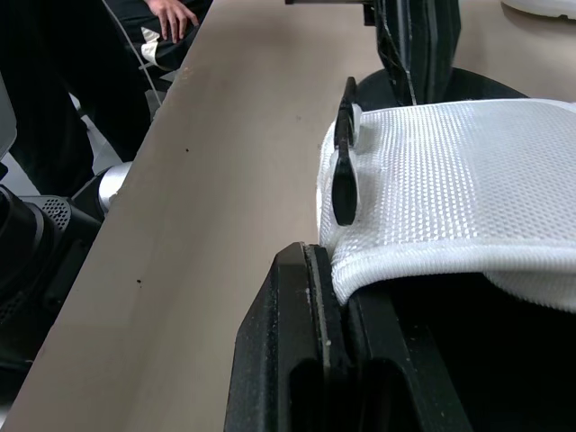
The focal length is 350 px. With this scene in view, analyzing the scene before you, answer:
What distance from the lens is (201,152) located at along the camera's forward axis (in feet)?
0.489

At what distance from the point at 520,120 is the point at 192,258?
0.351 feet

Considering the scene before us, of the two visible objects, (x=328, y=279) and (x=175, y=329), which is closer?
(x=328, y=279)

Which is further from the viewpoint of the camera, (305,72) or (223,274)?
(305,72)

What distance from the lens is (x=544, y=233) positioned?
0.197 ft

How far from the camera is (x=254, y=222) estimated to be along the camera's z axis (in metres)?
0.124

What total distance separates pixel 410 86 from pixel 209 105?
0.094 metres

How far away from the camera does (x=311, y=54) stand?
0.186m

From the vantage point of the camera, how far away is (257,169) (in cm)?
13.9

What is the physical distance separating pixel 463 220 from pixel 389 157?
29 mm

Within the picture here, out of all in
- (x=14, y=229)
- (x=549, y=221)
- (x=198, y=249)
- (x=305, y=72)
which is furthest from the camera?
(x=14, y=229)

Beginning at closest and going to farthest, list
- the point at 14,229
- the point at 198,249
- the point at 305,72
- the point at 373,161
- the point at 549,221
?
the point at 549,221, the point at 373,161, the point at 198,249, the point at 305,72, the point at 14,229

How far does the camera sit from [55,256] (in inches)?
11.09

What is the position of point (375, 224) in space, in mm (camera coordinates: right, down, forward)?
(17, 2, 69)

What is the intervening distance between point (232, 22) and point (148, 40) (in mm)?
855

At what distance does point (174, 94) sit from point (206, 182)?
0.067 meters

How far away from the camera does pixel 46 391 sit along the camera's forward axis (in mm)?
96

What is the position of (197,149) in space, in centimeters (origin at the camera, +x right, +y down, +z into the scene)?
(-3.9, -2.8, 15.0)

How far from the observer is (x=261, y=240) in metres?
0.119

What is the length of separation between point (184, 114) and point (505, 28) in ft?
0.572

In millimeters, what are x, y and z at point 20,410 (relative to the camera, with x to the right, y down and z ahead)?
(-72, 52, 93)

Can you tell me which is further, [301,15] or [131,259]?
[301,15]

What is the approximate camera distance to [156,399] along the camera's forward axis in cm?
9.1
